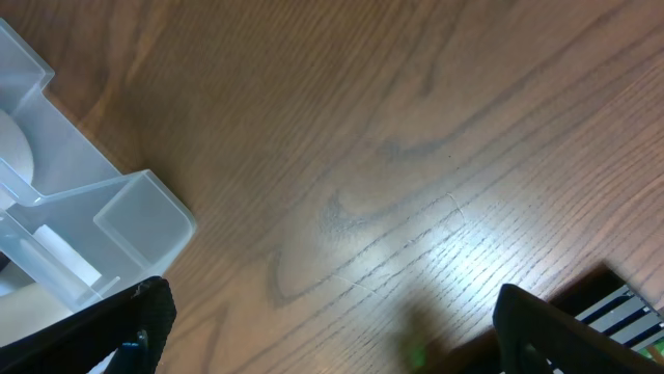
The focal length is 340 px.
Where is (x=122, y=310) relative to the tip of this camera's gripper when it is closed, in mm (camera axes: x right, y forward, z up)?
(-46, -20, 7)

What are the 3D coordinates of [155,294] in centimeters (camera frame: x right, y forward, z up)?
(-4.5, 8.7, -2.8)

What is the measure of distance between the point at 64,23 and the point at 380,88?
9.63 inches

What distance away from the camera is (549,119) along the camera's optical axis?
0.781 feet

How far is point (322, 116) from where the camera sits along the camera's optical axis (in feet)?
0.84

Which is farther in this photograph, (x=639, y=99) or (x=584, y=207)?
(x=584, y=207)

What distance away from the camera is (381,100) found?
0.25 m

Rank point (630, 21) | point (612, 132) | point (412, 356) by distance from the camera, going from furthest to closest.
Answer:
1. point (412, 356)
2. point (612, 132)
3. point (630, 21)

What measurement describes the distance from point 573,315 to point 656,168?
0.13 metres

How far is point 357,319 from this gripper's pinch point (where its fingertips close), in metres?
0.23

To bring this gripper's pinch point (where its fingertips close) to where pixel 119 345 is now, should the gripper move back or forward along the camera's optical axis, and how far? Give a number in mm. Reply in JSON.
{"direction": "back", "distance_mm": 20}

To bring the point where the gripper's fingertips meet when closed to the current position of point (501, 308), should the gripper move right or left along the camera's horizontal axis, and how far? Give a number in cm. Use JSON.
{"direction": "right", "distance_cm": 4.8}

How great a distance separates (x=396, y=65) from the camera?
9.37 inches

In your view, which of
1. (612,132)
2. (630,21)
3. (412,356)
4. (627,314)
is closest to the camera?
(630,21)

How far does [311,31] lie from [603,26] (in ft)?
0.63

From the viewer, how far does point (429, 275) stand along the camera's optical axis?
0.29 m

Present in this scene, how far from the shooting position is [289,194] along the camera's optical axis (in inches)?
10.93

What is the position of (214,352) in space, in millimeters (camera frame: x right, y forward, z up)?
(-117, 342, -170)

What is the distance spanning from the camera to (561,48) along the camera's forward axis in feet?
0.73

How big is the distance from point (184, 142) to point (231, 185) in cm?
5.1

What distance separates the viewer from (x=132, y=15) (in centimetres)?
24.7

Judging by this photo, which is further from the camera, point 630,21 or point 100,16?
point 100,16

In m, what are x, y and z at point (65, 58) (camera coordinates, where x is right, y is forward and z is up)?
(-0.207, 0.262, 0.100)

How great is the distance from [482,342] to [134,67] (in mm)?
375

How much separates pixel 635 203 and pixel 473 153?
0.13 m

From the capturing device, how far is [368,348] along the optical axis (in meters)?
0.32
